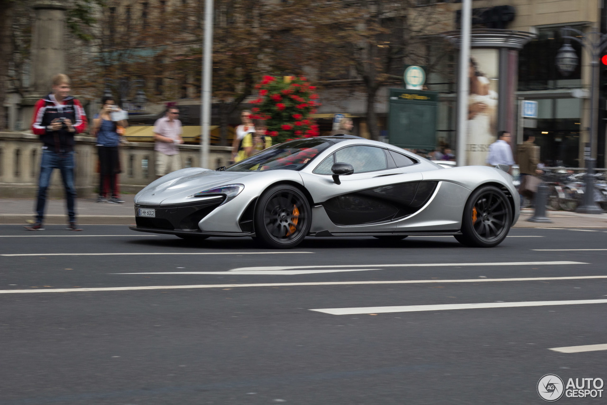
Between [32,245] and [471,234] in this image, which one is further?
[471,234]

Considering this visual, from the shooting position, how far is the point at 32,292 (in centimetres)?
584

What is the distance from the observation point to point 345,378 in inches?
154

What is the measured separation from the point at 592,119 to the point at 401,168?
12767 mm

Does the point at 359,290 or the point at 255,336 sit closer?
the point at 255,336

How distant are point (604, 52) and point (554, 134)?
1035 centimetres

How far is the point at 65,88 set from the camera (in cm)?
1015

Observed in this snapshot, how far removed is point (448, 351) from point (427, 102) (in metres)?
14.0

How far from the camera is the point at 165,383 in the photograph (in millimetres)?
3709

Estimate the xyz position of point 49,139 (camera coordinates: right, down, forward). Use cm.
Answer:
(-293, -72, 1014)

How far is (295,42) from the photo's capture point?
28297 mm

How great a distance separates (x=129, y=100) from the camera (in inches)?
1524

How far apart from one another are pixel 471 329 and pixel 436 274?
8.37ft

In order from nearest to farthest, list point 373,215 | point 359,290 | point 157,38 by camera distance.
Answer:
point 359,290, point 373,215, point 157,38

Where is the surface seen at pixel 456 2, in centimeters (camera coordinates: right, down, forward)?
(659, -860, 3772)

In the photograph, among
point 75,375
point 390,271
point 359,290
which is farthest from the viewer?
point 390,271

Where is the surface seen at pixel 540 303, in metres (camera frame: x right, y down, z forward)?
(1.71, 0.73, 6.35)

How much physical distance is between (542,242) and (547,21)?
84.5ft

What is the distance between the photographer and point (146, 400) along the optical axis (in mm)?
3449

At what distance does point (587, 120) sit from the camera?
33562mm

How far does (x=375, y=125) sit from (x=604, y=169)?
12854 millimetres

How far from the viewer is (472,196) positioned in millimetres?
10414

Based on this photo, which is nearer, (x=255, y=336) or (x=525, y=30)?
(x=255, y=336)
